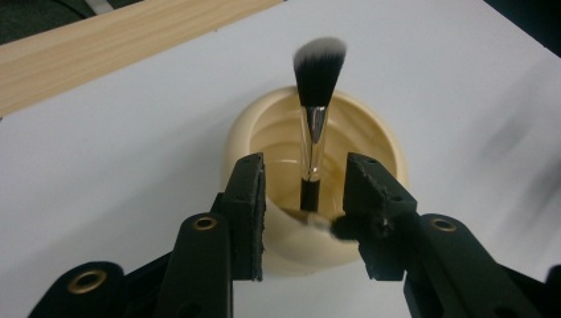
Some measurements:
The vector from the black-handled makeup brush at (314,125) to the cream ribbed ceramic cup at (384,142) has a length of 4.1 centimeters.
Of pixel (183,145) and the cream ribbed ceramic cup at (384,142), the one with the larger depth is pixel (183,145).
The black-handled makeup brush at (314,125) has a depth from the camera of 15.8 centimeters.
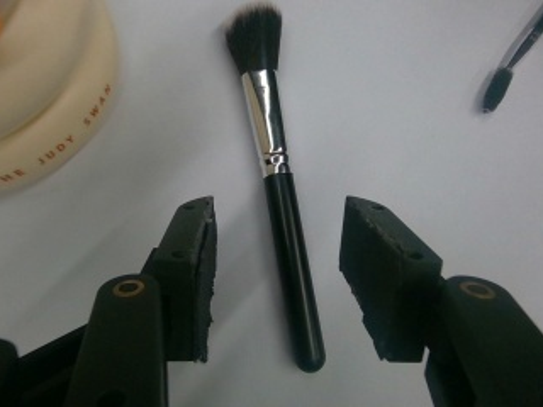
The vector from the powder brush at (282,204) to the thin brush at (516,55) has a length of 14.8 centimeters.
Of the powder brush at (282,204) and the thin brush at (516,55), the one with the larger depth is the thin brush.
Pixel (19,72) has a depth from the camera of 9.0 centimeters.
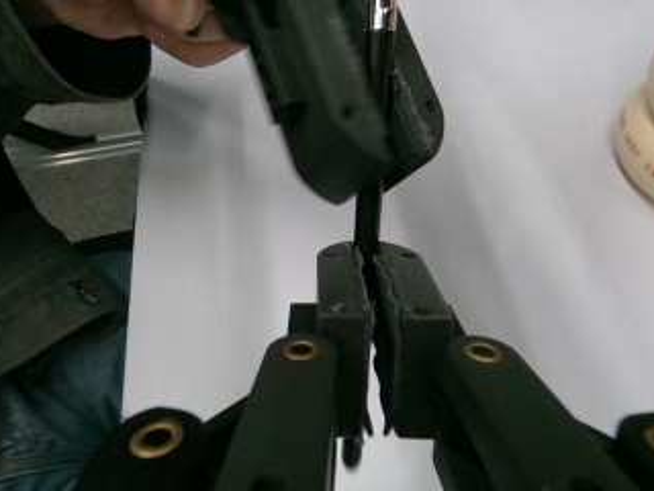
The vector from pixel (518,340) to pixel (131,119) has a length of 120.2 centimeters.
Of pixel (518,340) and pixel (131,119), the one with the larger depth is pixel (131,119).
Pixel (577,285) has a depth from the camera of 20.7 centimeters.
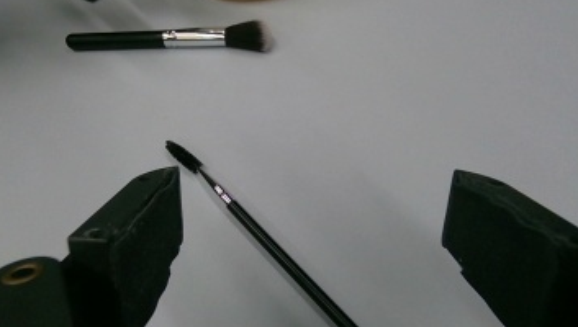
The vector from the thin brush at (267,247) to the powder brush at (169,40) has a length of 17.9 centimeters.
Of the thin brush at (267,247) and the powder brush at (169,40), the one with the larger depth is the powder brush.
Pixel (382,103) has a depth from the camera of 22.5 centimeters.
